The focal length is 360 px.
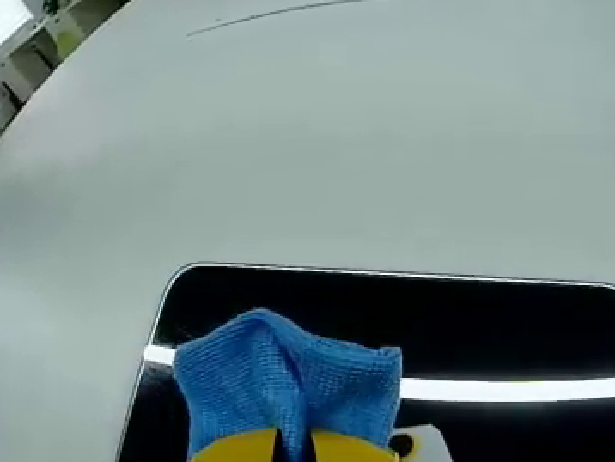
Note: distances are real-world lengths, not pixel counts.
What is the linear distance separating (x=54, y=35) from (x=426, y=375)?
4.498 metres

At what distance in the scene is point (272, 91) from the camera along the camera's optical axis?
0.270 meters

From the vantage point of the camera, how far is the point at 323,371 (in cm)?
9.9

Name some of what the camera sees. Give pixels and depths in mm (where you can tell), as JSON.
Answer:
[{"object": "blue cleaning cloth", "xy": [280, 376], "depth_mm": 103}, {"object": "white table", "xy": [392, 110], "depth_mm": 223}, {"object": "dark rectangular mirror", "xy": [478, 351]}]

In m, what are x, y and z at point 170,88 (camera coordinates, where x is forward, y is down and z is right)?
(0.329, -0.148, -0.134)

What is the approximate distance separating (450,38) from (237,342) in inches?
11.63

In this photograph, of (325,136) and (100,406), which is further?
(325,136)

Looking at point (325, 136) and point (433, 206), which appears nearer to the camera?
point (433, 206)

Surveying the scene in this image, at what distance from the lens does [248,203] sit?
206mm

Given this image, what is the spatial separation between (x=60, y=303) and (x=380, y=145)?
23.4 centimetres

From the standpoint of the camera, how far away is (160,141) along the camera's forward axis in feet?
0.898

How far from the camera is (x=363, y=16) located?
32.2 cm

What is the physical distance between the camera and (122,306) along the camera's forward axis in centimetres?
18.7

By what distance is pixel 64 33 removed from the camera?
9.225ft

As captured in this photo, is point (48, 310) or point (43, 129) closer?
point (48, 310)

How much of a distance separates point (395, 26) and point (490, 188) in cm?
20.8

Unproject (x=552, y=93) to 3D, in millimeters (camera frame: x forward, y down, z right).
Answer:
(204, -103, 177)

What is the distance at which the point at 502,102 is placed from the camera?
20.7cm
